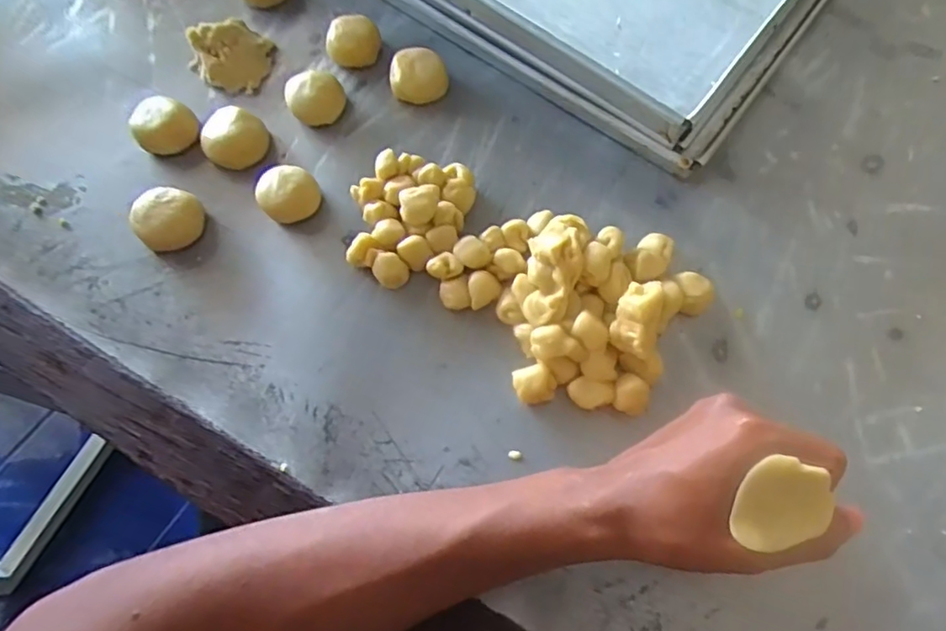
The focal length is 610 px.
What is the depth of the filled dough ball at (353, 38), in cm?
44.4
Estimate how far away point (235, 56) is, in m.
0.415
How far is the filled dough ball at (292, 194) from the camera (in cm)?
39.4
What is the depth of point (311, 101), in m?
0.408
